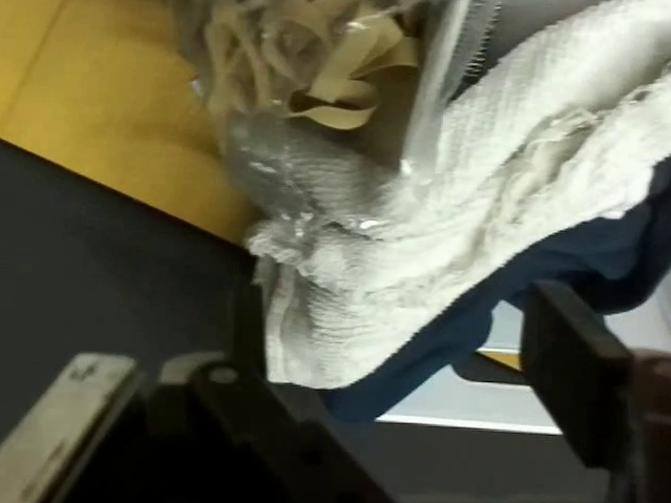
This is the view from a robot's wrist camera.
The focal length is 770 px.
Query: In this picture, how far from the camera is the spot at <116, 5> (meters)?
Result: 0.488 m
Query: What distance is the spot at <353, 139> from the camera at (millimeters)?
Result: 383 mm
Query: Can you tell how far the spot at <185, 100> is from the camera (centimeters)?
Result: 54.3 cm
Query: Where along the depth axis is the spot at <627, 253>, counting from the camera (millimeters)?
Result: 522 mm
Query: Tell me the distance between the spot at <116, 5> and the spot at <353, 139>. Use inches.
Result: 8.3 in
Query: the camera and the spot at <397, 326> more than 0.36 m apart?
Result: yes
